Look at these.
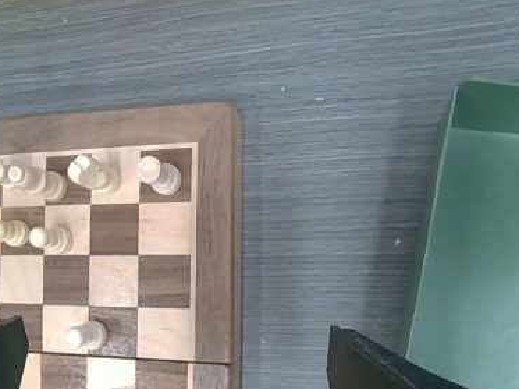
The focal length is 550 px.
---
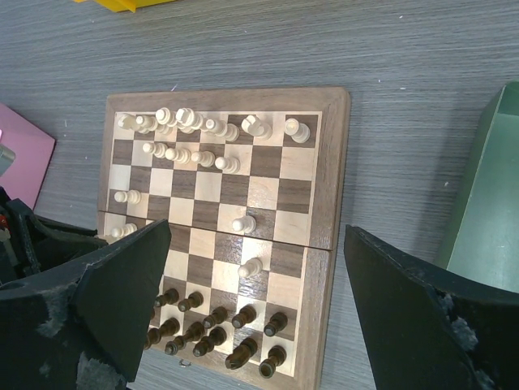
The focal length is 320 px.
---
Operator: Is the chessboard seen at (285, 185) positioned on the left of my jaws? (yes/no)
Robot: no
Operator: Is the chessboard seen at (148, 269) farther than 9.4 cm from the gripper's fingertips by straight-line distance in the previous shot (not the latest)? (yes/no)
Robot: yes
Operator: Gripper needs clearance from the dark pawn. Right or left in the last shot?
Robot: right
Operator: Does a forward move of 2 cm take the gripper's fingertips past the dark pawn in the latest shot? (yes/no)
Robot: yes
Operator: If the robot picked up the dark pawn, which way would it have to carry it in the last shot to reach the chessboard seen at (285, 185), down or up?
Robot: up
